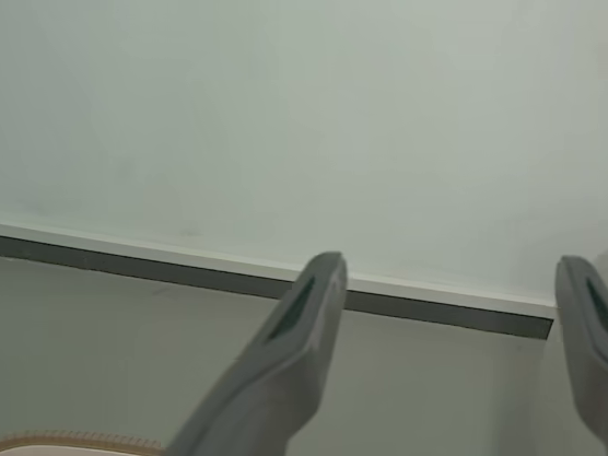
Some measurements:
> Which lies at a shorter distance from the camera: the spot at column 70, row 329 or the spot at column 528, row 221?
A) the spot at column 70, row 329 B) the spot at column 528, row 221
B) the spot at column 528, row 221
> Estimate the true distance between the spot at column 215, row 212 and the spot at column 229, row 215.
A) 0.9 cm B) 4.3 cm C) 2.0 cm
C) 2.0 cm
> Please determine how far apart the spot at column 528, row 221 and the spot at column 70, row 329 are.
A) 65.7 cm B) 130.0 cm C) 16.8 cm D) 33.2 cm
A) 65.7 cm
